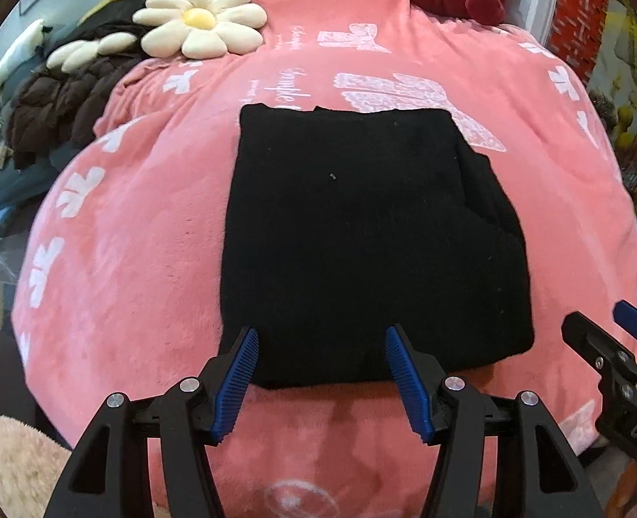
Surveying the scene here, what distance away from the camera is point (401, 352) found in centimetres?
9.2

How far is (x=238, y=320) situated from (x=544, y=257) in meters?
0.25

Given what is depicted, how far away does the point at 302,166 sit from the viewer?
16.9 centimetres

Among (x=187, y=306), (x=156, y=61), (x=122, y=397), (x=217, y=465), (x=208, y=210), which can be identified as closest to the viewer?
(x=122, y=397)

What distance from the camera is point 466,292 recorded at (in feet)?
0.40

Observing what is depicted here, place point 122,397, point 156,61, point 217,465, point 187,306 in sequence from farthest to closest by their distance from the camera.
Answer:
point 156,61, point 187,306, point 217,465, point 122,397

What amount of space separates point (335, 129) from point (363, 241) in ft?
0.34

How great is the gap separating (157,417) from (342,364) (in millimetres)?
86

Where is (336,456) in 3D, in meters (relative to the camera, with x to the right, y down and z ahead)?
(0.009, 0.110, 0.122)

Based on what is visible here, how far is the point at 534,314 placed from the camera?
0.16 metres

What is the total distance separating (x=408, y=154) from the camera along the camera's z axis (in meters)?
0.18

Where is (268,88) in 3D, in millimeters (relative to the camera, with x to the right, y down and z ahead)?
(-78, -260, 351)

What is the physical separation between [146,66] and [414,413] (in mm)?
905

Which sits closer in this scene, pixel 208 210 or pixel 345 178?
pixel 345 178

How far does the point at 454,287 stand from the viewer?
0.411ft

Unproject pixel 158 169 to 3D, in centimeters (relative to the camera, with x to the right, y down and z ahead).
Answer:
(-18.6, -10.5, 26.5)

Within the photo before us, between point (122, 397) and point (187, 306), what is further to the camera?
point (187, 306)

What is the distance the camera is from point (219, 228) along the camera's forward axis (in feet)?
0.66

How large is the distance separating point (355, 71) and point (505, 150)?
28.4 centimetres

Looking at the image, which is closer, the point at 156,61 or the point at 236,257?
the point at 236,257

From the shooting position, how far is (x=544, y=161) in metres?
0.32

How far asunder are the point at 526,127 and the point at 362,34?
2.035 ft

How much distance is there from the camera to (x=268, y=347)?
12.0cm
